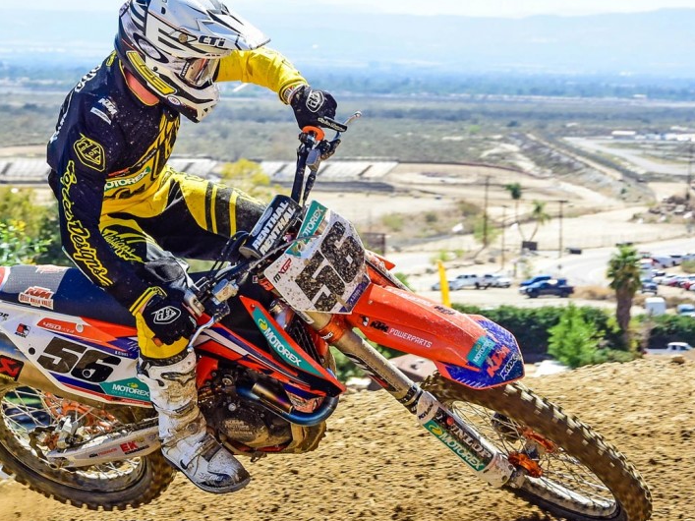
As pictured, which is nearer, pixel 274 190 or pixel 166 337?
pixel 166 337

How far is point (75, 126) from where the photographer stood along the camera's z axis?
5533 millimetres

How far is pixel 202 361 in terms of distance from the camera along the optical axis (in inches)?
238

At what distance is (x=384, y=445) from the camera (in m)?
7.39

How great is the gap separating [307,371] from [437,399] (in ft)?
2.38

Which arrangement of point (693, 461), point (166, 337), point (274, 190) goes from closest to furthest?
point (166, 337), point (693, 461), point (274, 190)

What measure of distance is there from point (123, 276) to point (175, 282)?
293 mm

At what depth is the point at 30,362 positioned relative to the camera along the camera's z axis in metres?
6.30

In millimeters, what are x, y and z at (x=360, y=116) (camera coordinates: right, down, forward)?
(69, -786, 5901)

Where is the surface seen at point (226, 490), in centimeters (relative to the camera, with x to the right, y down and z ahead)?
(-67, 128, 598)

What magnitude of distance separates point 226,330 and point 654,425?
307 cm

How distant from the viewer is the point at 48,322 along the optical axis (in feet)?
20.4

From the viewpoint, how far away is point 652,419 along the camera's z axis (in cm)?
730

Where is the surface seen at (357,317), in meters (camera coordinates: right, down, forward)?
(0.05, 0.30, 5.75)

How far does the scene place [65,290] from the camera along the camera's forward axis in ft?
20.5

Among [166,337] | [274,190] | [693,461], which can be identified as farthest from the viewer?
[274,190]

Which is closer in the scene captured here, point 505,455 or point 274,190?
point 505,455

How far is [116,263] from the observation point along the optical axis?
5582 millimetres

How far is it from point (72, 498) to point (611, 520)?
10.9ft

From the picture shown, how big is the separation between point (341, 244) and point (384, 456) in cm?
216

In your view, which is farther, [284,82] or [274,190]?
[274,190]

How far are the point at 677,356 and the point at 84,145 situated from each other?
547 cm

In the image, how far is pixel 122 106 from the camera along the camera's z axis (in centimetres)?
560
